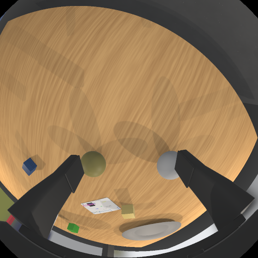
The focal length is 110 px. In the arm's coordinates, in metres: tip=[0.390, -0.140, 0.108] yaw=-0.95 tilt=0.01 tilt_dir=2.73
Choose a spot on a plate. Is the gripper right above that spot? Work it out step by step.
Plate: pixel (151, 231)
Spot straight below the gripper: (128, 140)
Offset right in the image ≈ 0.067 m
Offset up in the image ≈ -0.363 m
Image right, in the arm's axes = (cos(yaw), sin(yaw)) = (cos(-0.95), sin(-0.95)) = (0.582, -0.813)
Image up, in the arm's axes = (-sin(yaw), cos(yaw)) = (0.813, 0.582)
Move = offset right * image right + offset up * image up = 0.067 * (0.582, -0.813) + (-0.363) * (0.813, 0.582) = (-0.256, -0.266) m
Goal = tip + move = (0.390, -0.140) + (-0.256, -0.266) = (0.134, -0.406) m
Length of the move = sqrt((-0.256)^2 + (-0.266)^2) = 0.369 m
Lined up (within 0.02 m)? 0.369 >= 0.02, so no
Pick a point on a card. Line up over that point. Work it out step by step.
Card: pixel (101, 206)
Spot straight below the gripper: (128, 140)
Offset right in the image ≈ -0.070 m
Offset up in the image ≈ -0.167 m
Image right, in the arm's axes = (cos(yaw), sin(yaw)) = (cos(-0.95), sin(-0.95)) = (0.582, -0.813)
Image up, in the arm's axes = (-sin(yaw), cos(yaw)) = (0.813, 0.582)
Move = offset right * image right + offset up * image up = -0.070 * (0.582, -0.813) + (-0.167) * (0.813, 0.582) = (-0.177, -0.040) m
Goal = tip + move = (0.390, -0.140) + (-0.177, -0.040) = (0.213, -0.180) m
Length of the move = sqrt((-0.177)^2 + (-0.040)^2) = 0.181 m
Lined up to begin with (within 0.02 m)? 0.181 >= 0.02, so no
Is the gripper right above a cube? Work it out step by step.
Cube: pixel (128, 211)
Spot straight below the gripper: (128, 140)
Offset right in the image ≈ -0.007 m
Offset up in the image ≈ -0.158 m
Image right, in the arm's axes = (cos(yaw), sin(yaw)) = (cos(-0.95), sin(-0.95)) = (0.582, -0.813)
Image up, in the arm's axes = (-sin(yaw), cos(yaw)) = (0.813, 0.582)
Move = offset right * image right + offset up * image up = -0.007 * (0.582, -0.813) + (-0.158) * (0.813, 0.582) = (-0.133, -0.086) m
Goal = tip + move = (0.390, -0.140) + (-0.133, -0.086) = (0.257, -0.226) m
Length of the move = sqrt((-0.133)^2 + (-0.086)^2) = 0.158 m
Lined up (within 0.02 m)? 0.158 >= 0.02, so no
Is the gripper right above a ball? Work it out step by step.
Ball: pixel (93, 163)
Spot straight below the gripper: (128, 140)
Offset right in the image ≈ -0.045 m
Offset up in the image ≈ -0.018 m
Image right, in the arm's axes = (cos(yaw), sin(yaw)) = (cos(-0.95), sin(-0.95)) = (0.582, -0.813)
Image up, in the arm's axes = (-sin(yaw), cos(yaw)) = (0.813, 0.582)
Move = offset right * image right + offset up * image up = -0.045 * (0.582, -0.813) + (-0.018) * (0.813, 0.582) = (-0.041, 0.026) m
Goal = tip + move = (0.390, -0.140) + (-0.041, 0.026) = (0.349, -0.114) m
Length of the move = sqrt((-0.041)^2 + 0.026^2) = 0.049 m
Lined up (within 0.02 m)? 0.049 >= 0.02, so no
